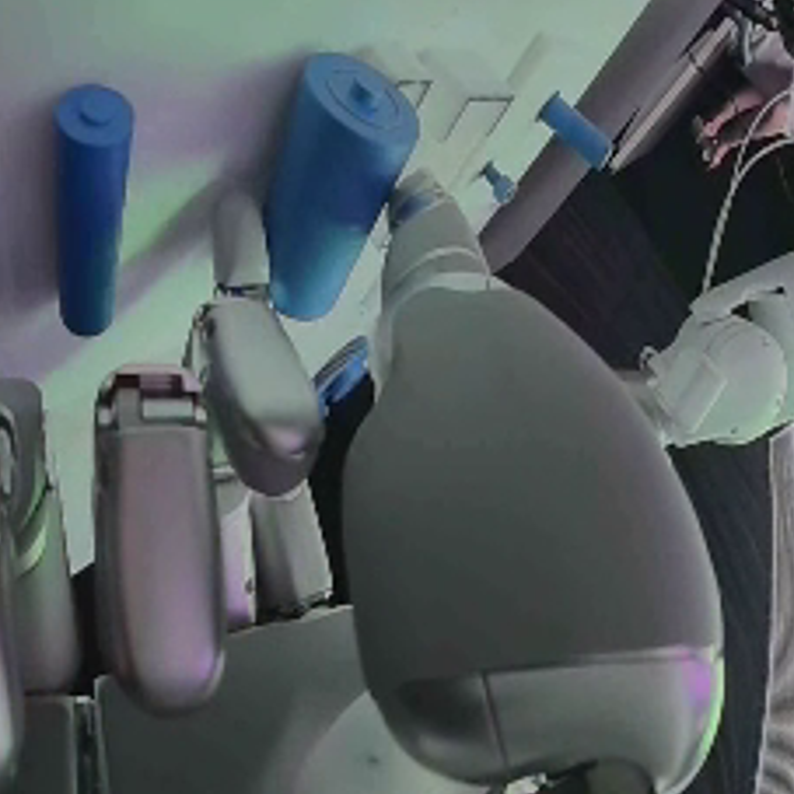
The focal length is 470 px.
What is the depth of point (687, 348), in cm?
31.9
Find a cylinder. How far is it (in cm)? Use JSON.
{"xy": [348, 141], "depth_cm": 10.3}
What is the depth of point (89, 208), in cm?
7.9
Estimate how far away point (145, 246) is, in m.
0.122
